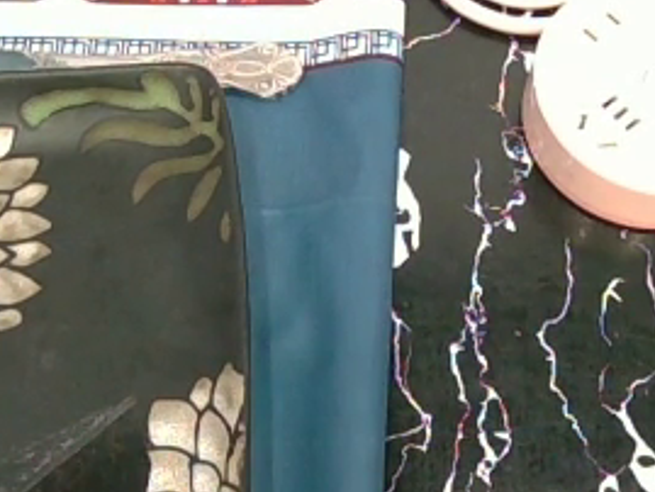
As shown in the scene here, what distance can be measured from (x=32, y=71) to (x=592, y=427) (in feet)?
0.813

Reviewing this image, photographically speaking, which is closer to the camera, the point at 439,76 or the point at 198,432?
the point at 198,432

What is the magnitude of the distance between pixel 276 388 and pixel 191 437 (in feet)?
0.115

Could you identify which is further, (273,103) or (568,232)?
(273,103)

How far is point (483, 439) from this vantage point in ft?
1.093

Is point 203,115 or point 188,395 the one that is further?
point 203,115

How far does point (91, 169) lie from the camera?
36.9cm

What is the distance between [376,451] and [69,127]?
0.168 meters

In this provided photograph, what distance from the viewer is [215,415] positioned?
1.053 ft

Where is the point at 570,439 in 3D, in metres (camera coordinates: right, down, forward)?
(0.088, 0.070, 0.331)

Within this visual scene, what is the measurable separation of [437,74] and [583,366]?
0.137 metres

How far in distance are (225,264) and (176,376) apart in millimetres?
43

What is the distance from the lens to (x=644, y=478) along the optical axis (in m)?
0.324

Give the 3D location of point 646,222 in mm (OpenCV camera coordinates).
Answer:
(123, -9, 357)

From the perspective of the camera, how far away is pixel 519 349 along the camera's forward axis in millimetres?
347

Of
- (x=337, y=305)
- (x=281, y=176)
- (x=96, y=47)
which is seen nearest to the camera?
(x=337, y=305)

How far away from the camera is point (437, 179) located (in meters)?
0.378

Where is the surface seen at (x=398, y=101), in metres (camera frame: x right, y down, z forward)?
(0.029, -0.057, 0.382)

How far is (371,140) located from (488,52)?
70mm

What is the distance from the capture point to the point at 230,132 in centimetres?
35.7

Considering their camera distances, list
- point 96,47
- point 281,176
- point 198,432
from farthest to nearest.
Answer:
point 96,47, point 281,176, point 198,432

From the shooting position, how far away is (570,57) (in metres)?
0.364

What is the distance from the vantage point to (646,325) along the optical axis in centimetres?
34.8
